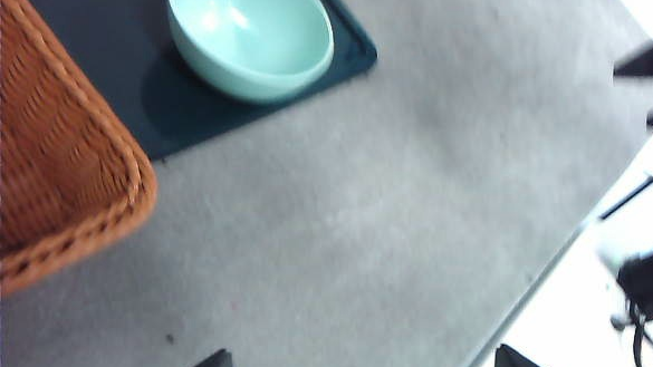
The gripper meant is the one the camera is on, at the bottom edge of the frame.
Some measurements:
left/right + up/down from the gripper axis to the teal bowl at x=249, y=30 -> 9.8 cm left / 8.6 cm up
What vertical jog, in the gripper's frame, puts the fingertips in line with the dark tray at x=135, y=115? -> 2.9 cm up
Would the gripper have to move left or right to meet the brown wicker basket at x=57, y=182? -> Left
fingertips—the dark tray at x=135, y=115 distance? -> 29.7 cm
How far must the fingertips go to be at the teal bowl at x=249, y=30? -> 37.6 cm
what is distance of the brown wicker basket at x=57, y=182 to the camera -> 29.7 cm
